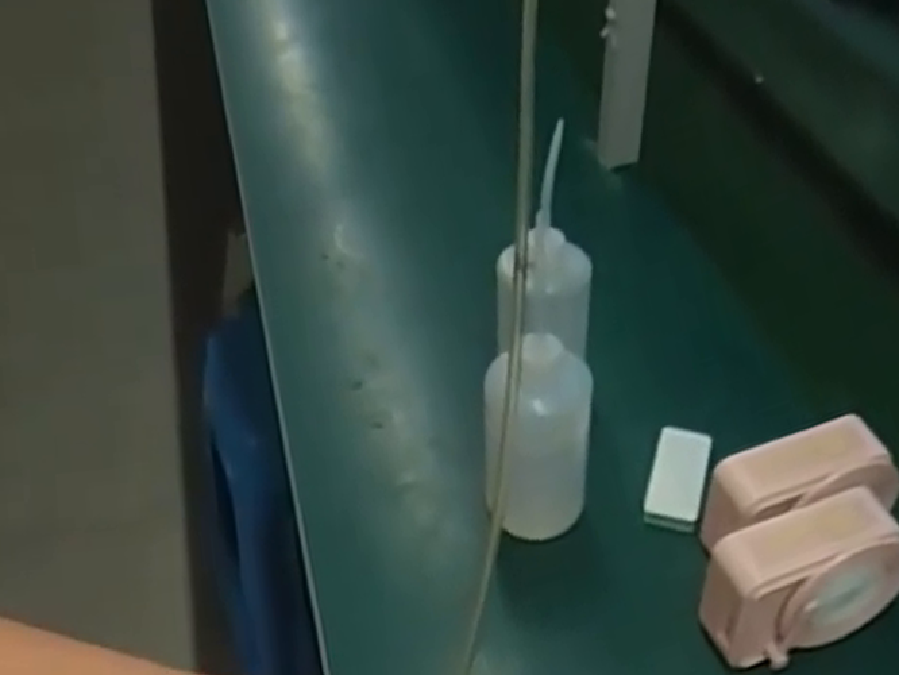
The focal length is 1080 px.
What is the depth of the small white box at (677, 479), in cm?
85.3
